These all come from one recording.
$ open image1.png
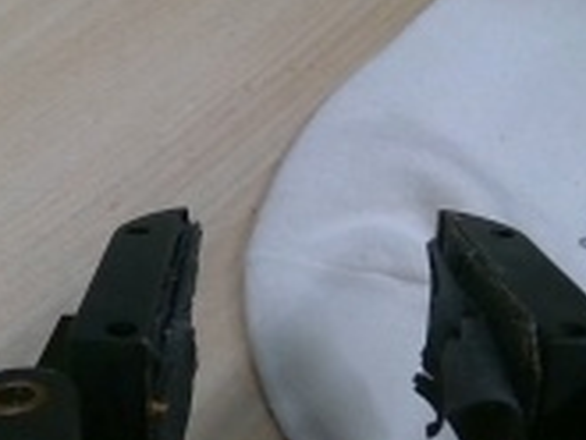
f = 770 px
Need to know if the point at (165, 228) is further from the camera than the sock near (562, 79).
no
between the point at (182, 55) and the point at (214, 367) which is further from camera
point at (182, 55)
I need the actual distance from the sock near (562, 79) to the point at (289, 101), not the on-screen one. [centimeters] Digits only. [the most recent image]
6.2
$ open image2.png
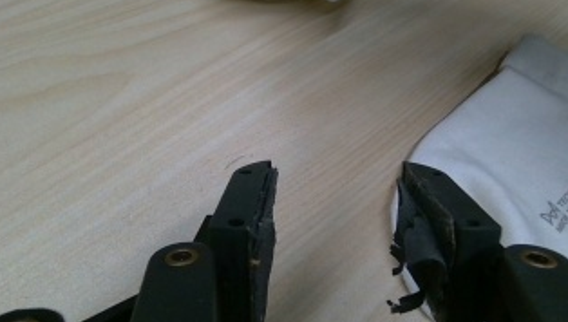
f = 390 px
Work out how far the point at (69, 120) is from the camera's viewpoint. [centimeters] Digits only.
15.1
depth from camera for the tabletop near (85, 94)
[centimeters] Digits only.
15.8
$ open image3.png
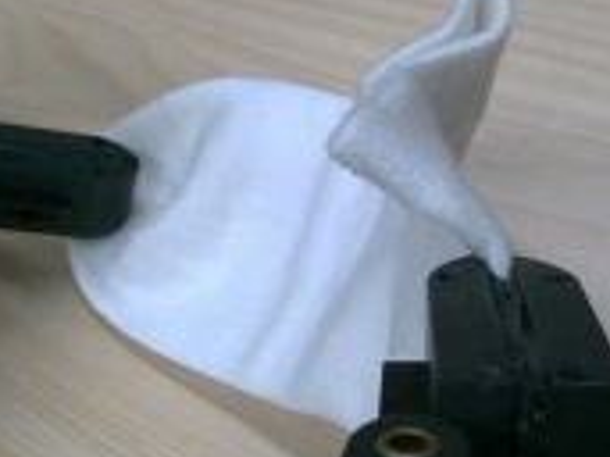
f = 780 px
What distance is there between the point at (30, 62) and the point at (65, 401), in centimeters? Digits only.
13.6
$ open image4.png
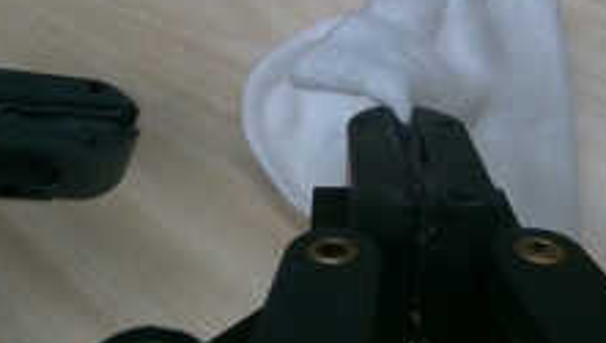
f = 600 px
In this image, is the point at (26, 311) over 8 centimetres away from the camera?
yes
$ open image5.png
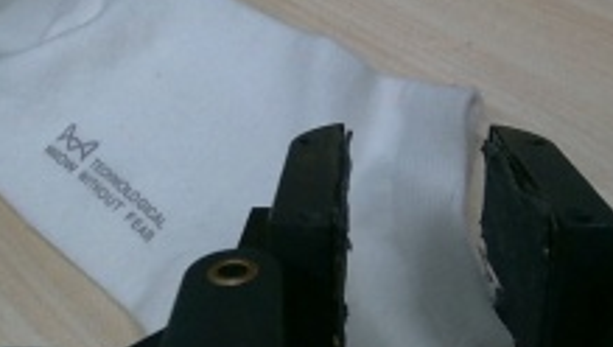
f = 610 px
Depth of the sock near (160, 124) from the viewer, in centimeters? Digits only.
16.3
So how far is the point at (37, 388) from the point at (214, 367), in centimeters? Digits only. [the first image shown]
6.1
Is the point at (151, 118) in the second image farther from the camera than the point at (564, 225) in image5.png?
yes
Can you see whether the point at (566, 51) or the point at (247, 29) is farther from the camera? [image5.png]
point at (247, 29)
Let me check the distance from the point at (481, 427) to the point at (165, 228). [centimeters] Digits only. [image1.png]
4.3
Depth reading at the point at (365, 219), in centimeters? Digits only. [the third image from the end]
20.0
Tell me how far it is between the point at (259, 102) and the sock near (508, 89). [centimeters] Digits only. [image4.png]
7.1
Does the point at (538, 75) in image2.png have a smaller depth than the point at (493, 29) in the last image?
no
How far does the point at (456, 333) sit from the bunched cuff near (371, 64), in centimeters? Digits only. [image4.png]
7.8
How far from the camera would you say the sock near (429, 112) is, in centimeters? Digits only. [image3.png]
12.4
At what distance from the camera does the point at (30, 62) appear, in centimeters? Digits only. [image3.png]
29.8
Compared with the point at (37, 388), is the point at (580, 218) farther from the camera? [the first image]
yes
